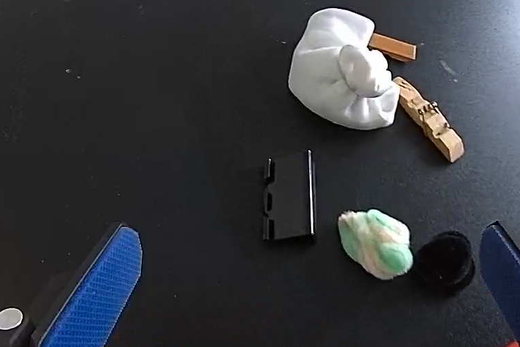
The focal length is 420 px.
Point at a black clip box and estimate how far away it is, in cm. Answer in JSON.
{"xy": [289, 205], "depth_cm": 19.3}
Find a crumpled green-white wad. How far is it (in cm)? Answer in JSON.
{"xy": [375, 243], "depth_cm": 17.7}
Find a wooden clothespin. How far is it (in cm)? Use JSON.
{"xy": [430, 120], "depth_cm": 22.9}
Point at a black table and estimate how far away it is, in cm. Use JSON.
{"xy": [100, 34], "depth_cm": 23.0}
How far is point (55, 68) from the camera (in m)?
0.212
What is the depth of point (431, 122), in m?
0.228
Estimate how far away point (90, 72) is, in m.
0.215
